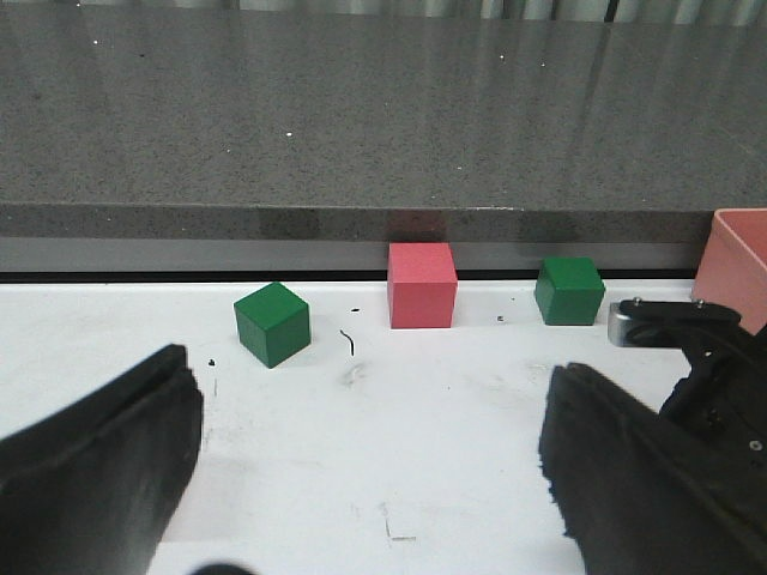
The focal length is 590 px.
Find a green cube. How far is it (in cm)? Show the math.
Pixel: (272, 316)
Endpoints: (242, 342), (306, 303)
Span in the image = √((306 − 242)² + (342 − 303)²) = 75 px
Actual span ≈ 7.0 cm
Distance from the camera = focal length × actual span / span in the image = 590 × 7.0 / 75 = 55.1 cm
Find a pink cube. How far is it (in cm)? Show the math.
Pixel: (422, 268)
Endpoints: (422, 243), (422, 327)
Span in the image = 327 − 243 = 84 px
Actual span ≈ 8.2 cm
Distance from the camera = focal length × actual span / span in the image = 590 × 8.2 / 84 = 57.6 cm
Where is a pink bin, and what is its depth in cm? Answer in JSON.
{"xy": [731, 278], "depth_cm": 54.9}
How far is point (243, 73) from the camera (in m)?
0.819
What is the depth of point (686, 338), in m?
0.352
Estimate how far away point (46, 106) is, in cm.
70.9
